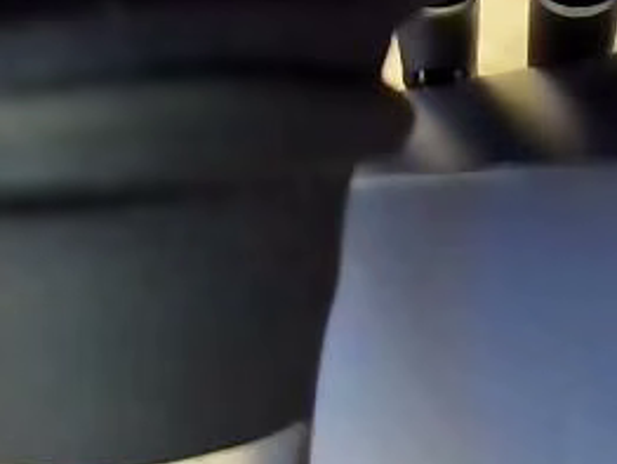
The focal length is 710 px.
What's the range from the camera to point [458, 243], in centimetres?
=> Roughly 10.1 cm.
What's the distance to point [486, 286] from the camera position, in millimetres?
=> It's 98 mm away.
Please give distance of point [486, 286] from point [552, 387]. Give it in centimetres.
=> Somewhere around 1.7 cm.
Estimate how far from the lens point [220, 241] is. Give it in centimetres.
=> Somewhere near 5.4 cm.
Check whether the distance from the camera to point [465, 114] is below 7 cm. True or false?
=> false
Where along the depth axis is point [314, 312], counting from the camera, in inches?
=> Around 2.5 in.
